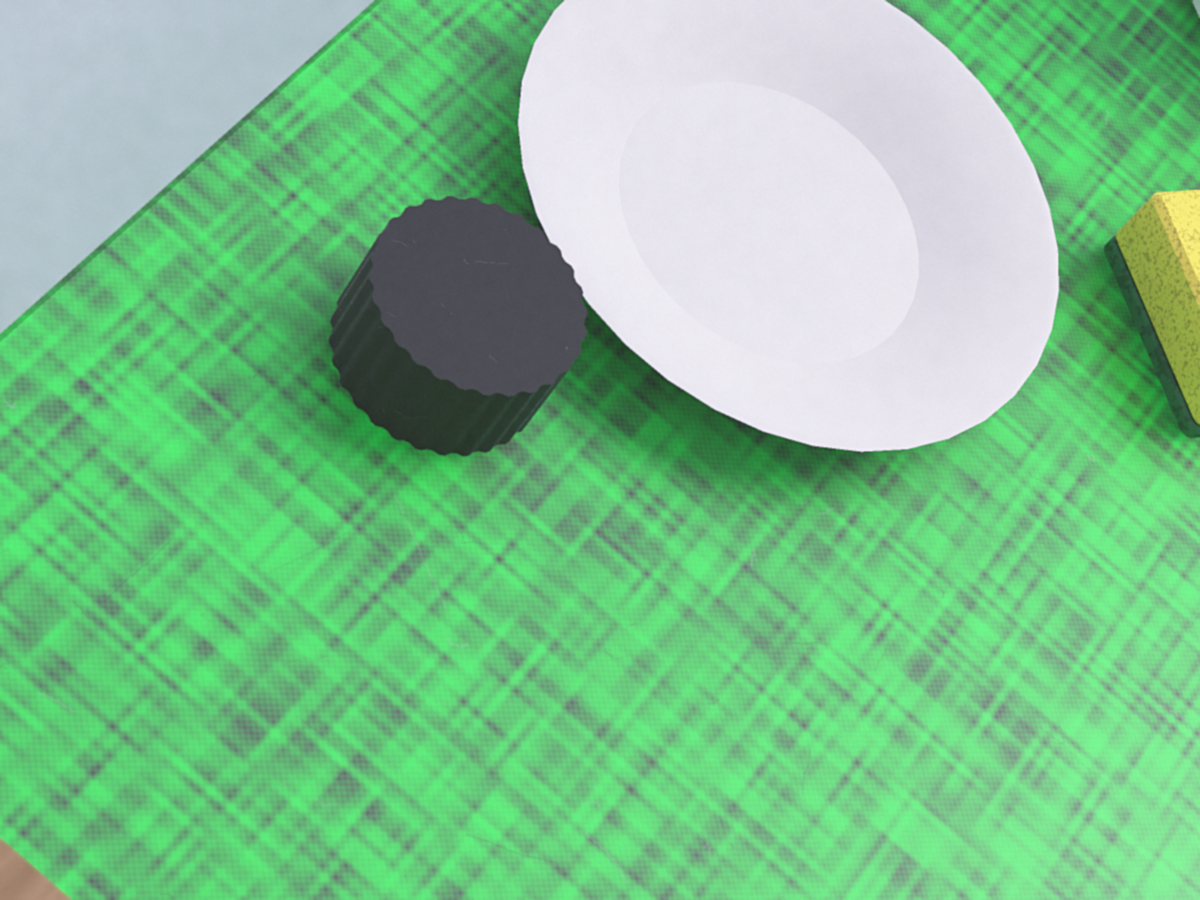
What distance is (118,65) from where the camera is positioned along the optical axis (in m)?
1.643

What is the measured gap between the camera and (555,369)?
0.790 metres

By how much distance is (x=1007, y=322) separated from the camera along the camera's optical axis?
2.886 feet

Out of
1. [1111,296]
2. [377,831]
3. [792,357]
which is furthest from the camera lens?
[1111,296]

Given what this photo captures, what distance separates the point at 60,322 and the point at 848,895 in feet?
0.784

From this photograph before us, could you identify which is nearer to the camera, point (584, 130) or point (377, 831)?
point (377, 831)

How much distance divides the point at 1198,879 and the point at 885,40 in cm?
25.5

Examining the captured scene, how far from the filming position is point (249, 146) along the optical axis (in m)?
0.826

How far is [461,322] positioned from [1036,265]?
189mm

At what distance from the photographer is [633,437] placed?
829 mm

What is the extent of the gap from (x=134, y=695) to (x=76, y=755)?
21 mm

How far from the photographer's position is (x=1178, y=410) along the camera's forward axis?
0.907m

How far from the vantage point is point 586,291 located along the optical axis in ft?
2.692

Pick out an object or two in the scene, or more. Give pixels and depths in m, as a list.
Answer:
- cap (457, 326): 0.785 m

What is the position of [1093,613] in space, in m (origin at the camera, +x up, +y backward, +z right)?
(-0.044, -0.862, 0.133)

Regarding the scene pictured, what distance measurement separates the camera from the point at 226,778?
73.4cm

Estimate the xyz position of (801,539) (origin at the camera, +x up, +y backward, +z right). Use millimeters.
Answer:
(-23, -835, 53)

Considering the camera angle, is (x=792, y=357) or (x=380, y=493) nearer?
(x=380, y=493)
